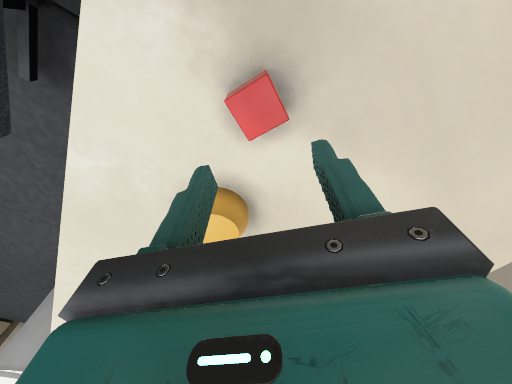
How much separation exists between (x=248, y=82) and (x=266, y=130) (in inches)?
2.40

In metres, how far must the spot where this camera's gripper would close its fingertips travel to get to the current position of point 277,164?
0.21

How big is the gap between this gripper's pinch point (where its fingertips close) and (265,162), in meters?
0.20

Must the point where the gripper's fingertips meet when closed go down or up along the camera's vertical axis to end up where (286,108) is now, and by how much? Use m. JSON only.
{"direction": "up", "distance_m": 0.098}

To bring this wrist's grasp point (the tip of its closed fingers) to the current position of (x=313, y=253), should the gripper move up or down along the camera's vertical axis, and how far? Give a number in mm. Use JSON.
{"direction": "down", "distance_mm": 34}

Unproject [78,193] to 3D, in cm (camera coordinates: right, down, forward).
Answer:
(-32.1, 0.3, 39.3)

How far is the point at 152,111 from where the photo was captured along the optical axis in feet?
1.01

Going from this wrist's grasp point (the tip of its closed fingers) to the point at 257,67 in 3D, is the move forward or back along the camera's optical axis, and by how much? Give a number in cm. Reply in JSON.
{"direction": "forward", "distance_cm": 12.3}

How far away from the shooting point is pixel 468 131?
320 mm

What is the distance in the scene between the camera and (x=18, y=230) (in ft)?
4.96

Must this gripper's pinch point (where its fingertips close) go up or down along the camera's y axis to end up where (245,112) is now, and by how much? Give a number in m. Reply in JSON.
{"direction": "up", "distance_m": 0.080}

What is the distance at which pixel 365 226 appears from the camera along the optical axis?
61mm

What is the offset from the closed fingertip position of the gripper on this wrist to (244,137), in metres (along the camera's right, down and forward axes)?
(-0.021, -0.064, 0.177)

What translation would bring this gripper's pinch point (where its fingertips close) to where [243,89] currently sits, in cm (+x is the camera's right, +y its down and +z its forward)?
(-1.8, -10.1, 10.1)

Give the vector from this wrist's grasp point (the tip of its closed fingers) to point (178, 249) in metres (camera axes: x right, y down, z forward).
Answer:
(-0.029, 0.037, -0.080)

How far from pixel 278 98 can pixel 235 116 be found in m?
0.06

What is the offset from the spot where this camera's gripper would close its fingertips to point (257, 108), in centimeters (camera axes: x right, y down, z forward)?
(-0.2, -8.4, 11.3)

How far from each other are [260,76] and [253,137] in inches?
2.82

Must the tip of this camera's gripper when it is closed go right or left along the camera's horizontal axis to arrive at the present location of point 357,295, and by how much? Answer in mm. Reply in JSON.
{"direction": "right", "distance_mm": 18}

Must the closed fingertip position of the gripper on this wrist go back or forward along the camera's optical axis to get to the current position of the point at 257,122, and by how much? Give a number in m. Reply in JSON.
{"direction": "forward", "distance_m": 0.123}
